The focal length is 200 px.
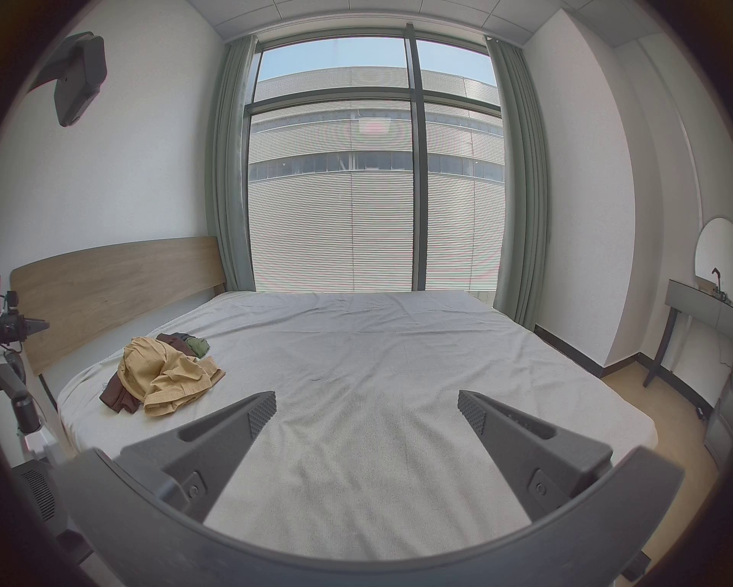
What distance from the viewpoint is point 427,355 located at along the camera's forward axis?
641mm

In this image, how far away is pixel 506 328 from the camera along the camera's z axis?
2.615 feet

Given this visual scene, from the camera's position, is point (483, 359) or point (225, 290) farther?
point (225, 290)

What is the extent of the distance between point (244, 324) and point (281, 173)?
1250 millimetres

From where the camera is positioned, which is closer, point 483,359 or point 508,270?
point 483,359

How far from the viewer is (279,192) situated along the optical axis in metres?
1.429

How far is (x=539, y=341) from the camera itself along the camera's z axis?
655 mm

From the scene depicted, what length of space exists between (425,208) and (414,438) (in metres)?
1.399

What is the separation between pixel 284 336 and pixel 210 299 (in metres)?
1.008

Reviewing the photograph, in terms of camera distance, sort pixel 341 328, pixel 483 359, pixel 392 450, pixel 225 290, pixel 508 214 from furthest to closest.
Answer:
pixel 225 290
pixel 508 214
pixel 341 328
pixel 483 359
pixel 392 450

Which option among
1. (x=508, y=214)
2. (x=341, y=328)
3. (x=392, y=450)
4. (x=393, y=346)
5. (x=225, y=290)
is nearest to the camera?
(x=392, y=450)

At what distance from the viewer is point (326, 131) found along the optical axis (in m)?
1.313

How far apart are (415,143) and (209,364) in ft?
5.896

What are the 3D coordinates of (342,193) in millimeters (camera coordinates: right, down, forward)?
(-188, -784, 1437)

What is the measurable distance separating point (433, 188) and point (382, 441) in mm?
1552

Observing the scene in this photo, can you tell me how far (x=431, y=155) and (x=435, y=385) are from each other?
1562 millimetres

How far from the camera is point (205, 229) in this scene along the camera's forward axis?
4.266ft

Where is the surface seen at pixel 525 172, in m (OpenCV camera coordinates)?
(1.244, -0.948, 1.130)

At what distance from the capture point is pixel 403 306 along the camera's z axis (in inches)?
44.82

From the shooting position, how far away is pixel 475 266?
1.469 meters

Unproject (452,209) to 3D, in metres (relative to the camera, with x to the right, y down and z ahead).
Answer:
(0.659, -0.643, 1.376)

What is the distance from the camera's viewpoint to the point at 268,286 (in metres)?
1.584

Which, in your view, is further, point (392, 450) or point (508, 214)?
point (508, 214)
